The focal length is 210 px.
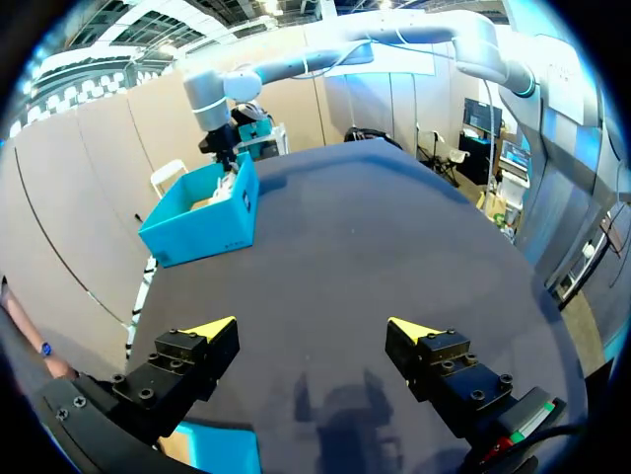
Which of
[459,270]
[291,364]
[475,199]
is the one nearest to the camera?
[291,364]

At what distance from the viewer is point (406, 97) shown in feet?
5.544

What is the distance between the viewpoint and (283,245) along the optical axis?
1.597 feet

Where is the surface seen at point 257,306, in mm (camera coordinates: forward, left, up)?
(371, 105, -121)

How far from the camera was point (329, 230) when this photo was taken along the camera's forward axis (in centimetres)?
50.0

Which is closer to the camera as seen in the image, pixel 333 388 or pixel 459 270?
pixel 333 388

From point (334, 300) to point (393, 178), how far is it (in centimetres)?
49.2

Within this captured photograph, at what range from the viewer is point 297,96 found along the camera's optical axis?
1867 millimetres

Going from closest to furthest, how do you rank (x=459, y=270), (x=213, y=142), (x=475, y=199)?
(x=459, y=270) < (x=213, y=142) < (x=475, y=199)

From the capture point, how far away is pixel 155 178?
5.778 ft

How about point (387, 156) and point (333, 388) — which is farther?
point (387, 156)

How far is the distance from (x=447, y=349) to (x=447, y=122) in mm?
2744

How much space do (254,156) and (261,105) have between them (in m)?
0.665

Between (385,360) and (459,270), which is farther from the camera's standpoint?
(459,270)

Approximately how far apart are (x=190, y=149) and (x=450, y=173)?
126.39 inches

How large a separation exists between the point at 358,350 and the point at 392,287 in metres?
0.132

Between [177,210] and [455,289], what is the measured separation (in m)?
0.833

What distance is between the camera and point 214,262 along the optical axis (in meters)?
0.482

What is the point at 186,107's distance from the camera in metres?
1.756

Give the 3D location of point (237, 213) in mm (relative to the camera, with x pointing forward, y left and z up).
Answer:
(440, 170, 63)

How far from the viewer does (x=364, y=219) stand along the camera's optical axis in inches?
19.99

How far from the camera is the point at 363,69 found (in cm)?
132.9

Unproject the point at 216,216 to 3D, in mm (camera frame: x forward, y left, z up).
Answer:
(428, 216, 57)
